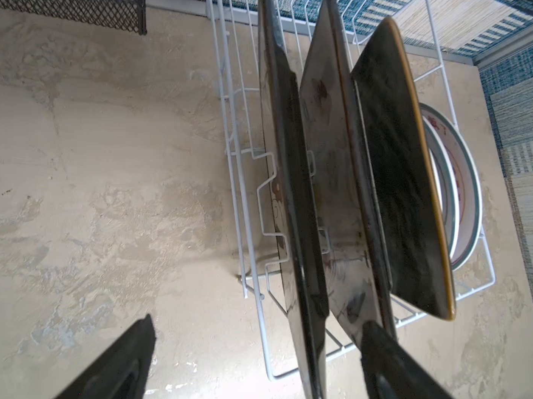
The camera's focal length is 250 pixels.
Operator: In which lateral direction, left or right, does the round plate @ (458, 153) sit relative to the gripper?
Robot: Right.
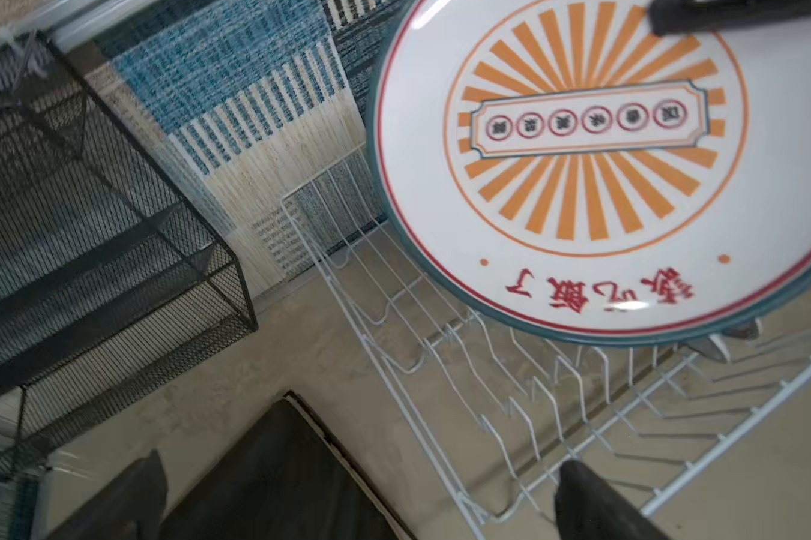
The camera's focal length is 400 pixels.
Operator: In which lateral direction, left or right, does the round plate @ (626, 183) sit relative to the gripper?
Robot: Right.
